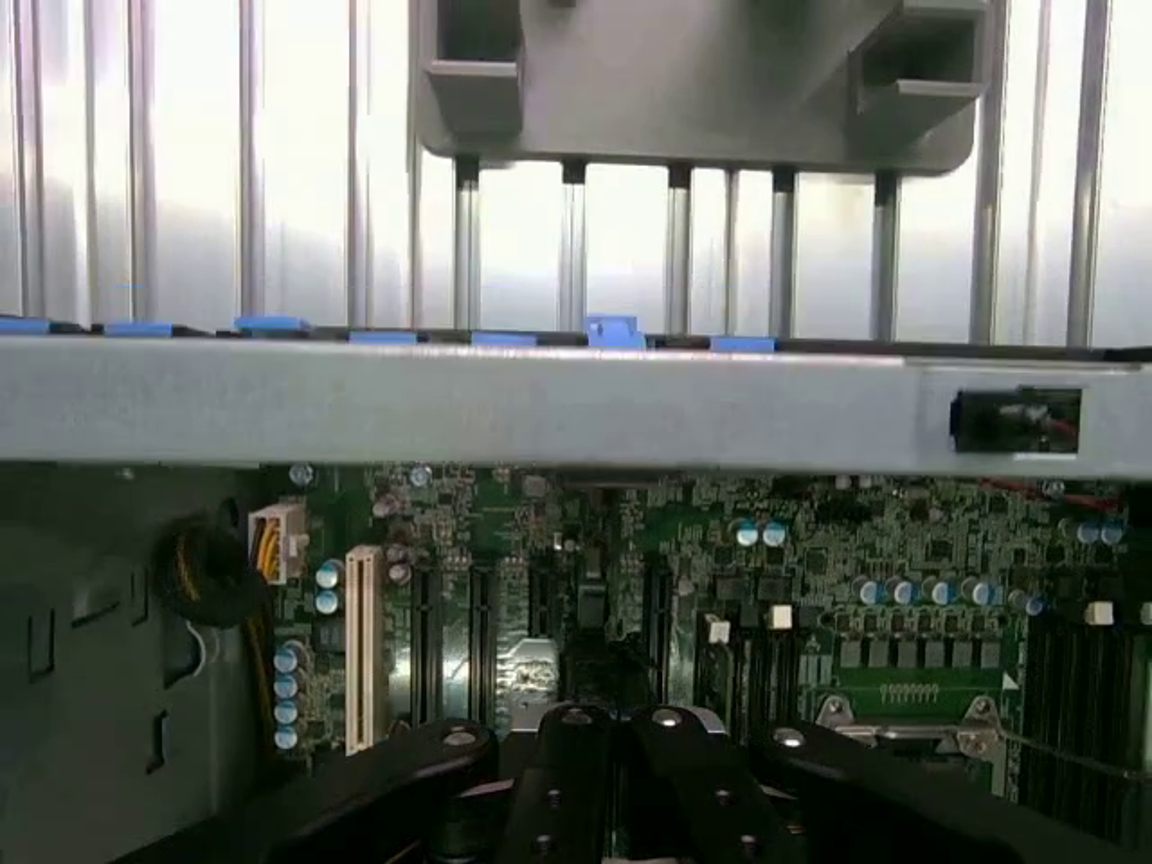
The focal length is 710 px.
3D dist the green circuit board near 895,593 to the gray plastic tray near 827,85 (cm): 18.9
